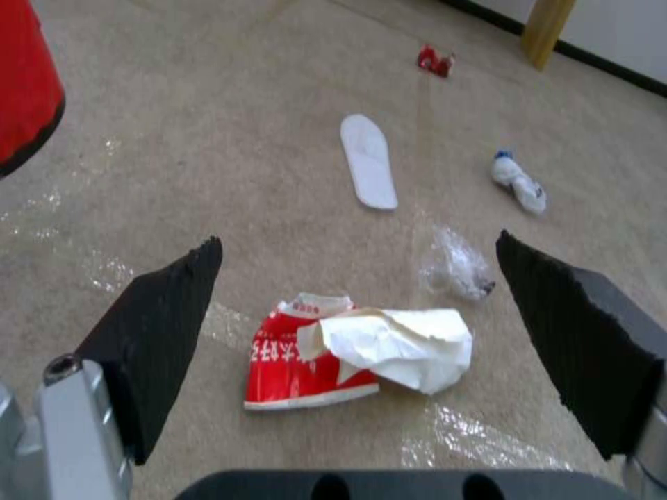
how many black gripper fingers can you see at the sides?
two

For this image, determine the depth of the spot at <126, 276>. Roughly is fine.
0.44 m

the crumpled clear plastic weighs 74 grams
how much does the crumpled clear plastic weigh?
74 grams

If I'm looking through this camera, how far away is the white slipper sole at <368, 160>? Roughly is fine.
0.74 m

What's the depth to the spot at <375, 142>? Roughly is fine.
0.79 m

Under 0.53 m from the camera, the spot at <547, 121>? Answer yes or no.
No

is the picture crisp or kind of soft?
it's a bit soft and grainy, though the main shapes are still clear.

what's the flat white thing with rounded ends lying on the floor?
looks like a slipper sole or insole

